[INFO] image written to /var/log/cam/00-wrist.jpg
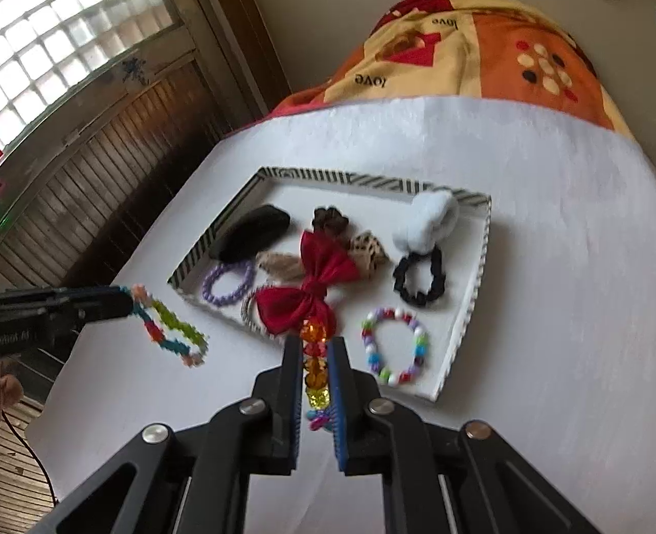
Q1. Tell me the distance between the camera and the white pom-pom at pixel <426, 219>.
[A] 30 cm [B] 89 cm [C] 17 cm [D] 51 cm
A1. [A] 30 cm

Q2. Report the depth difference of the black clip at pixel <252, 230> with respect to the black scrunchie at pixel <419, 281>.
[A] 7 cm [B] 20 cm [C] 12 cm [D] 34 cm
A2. [A] 7 cm

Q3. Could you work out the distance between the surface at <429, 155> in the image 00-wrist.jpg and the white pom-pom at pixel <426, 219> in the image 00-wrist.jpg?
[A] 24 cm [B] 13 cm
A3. [B] 13 cm

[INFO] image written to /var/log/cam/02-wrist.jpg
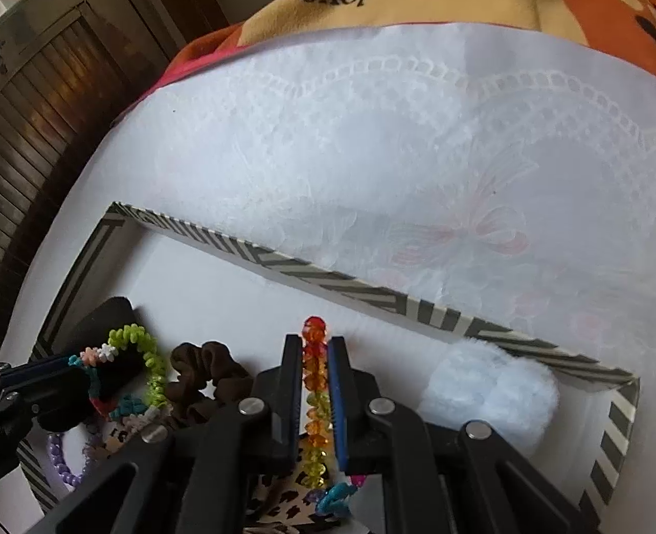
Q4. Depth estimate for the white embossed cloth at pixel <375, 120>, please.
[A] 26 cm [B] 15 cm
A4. [B] 15 cm

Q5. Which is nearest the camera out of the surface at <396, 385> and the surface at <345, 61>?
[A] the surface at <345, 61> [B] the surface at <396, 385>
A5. [B] the surface at <396, 385>

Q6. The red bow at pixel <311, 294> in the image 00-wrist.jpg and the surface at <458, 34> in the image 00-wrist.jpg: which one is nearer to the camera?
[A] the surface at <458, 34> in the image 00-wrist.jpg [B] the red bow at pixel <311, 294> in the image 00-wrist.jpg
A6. [B] the red bow at pixel <311, 294> in the image 00-wrist.jpg

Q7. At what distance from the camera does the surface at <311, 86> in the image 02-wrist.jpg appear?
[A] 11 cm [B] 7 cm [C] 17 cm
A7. [C] 17 cm

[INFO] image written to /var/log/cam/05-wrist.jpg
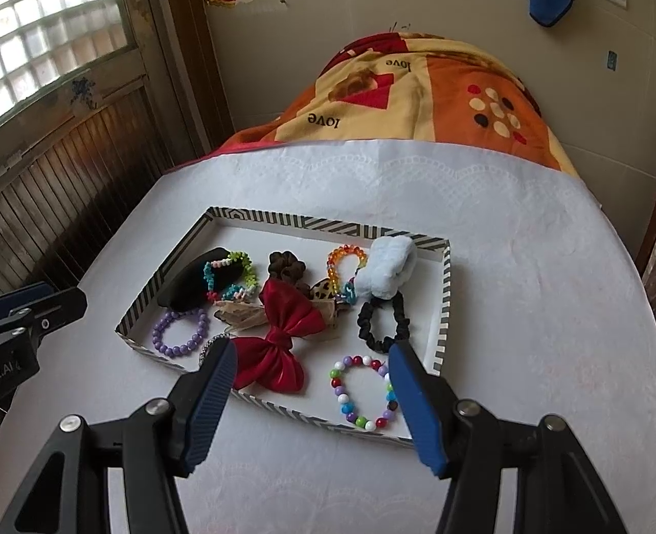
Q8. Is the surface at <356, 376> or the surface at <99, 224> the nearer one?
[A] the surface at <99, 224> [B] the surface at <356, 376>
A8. [B] the surface at <356, 376>

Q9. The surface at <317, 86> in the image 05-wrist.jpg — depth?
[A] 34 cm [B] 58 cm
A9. [B] 58 cm

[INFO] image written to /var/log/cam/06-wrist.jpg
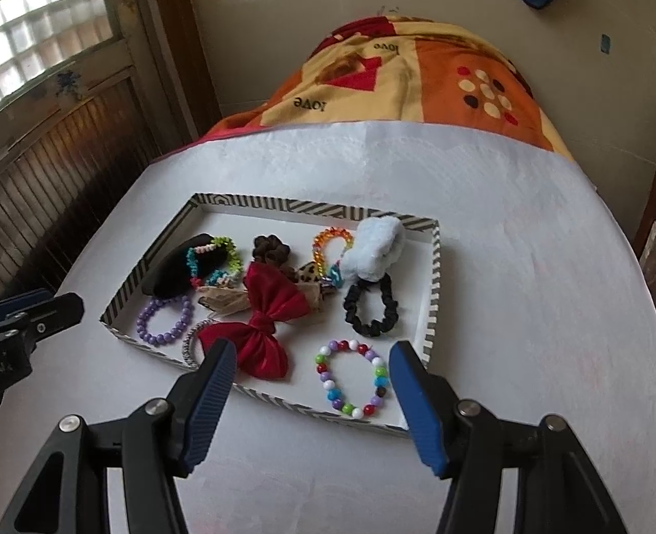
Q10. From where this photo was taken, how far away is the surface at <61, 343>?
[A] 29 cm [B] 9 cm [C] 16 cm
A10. [A] 29 cm

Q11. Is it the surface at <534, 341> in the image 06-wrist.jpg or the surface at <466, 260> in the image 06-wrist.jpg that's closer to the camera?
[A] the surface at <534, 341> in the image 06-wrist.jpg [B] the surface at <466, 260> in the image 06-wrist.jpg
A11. [A] the surface at <534, 341> in the image 06-wrist.jpg

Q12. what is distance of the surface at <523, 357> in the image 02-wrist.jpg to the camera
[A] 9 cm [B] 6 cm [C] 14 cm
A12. [A] 9 cm

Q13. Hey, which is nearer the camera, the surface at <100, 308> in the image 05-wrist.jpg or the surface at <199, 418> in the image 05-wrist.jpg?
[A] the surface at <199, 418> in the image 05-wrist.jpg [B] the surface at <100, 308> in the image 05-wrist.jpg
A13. [A] the surface at <199, 418> in the image 05-wrist.jpg

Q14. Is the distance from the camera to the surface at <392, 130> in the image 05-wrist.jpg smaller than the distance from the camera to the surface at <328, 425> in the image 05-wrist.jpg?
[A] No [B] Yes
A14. [A] No

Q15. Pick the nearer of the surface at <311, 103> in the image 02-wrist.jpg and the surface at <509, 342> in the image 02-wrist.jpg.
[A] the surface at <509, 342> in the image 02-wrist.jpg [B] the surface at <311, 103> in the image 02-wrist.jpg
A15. [A] the surface at <509, 342> in the image 02-wrist.jpg

